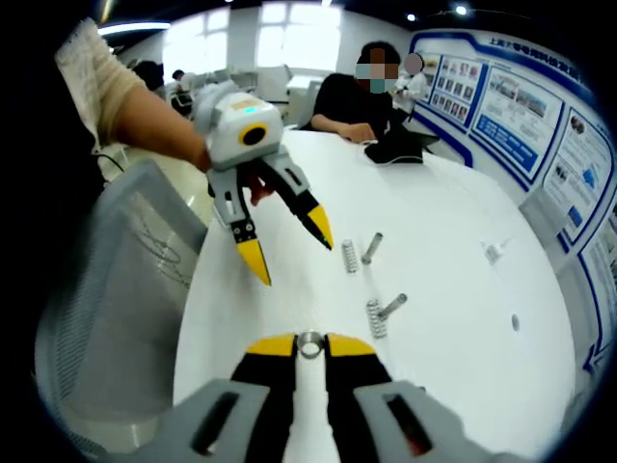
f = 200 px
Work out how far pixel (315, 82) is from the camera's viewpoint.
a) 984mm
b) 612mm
a)
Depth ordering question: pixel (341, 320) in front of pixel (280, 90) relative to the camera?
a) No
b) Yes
b)
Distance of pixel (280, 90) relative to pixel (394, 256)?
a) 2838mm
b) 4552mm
b)
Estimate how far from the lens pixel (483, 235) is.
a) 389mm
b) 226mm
a)
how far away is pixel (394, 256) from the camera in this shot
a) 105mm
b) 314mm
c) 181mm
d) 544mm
b)
